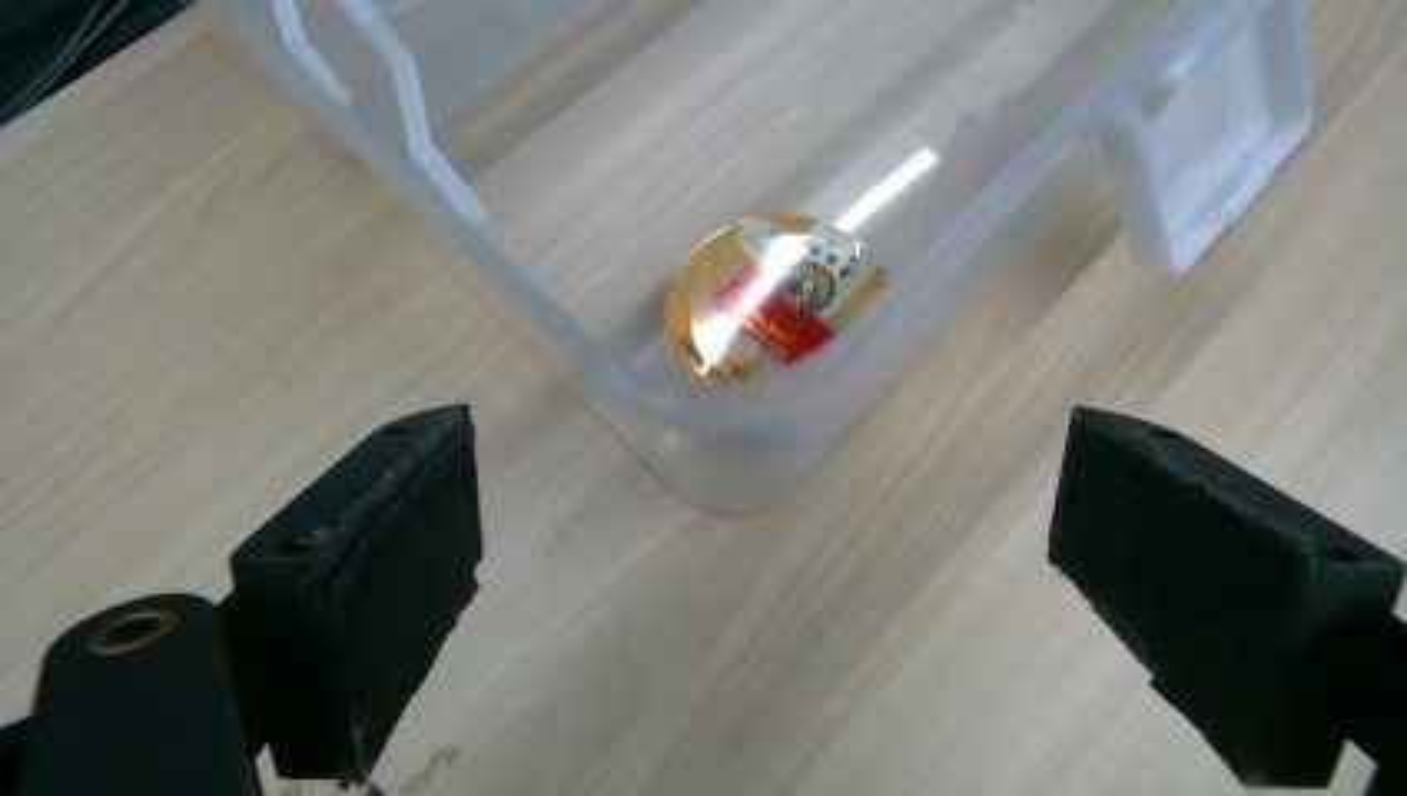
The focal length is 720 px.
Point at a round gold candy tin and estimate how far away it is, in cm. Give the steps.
Pixel: (778, 280)
Opposite edges: (671, 354), (848, 236)
Size in the image = sqrt((848 - 671)^2 + (354 - 236)^2) = 213 px
Real size: about 6.6 cm
Distance = focal length * real size / size in the image = 720 * 6.6 / 213 = 22.3 cm
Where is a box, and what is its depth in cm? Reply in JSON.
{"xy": [589, 127], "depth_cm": 28.4}
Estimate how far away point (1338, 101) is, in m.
0.261
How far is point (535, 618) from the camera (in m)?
0.213
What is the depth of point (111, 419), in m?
0.250
